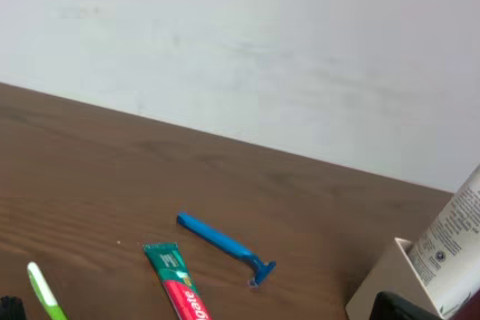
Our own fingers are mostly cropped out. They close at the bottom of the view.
Query: Does the tube located at (x=163, y=252) lie on the left-hand or right-hand side of the gripper?
Result: Left
Query: Is the gripper going to be short of the tube located at (x=163, y=252) even after moving 90 millimeters in the direction it points? (Y/N)
Result: Y
